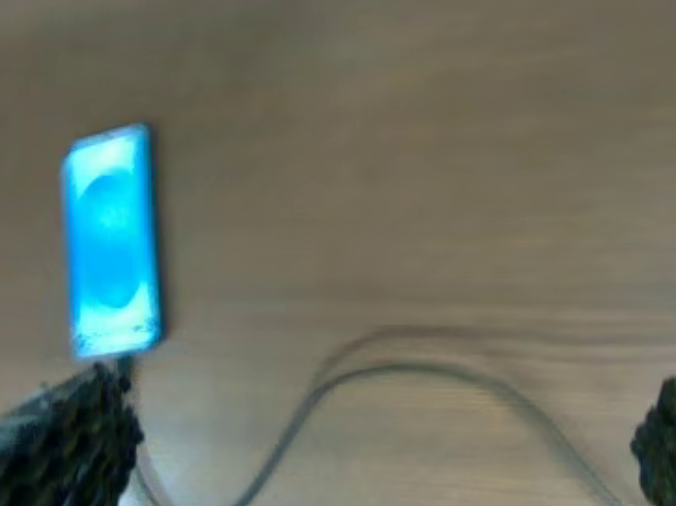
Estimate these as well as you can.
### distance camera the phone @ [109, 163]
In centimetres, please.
about 45.0 cm

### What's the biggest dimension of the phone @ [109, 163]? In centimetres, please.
about 16.2 cm

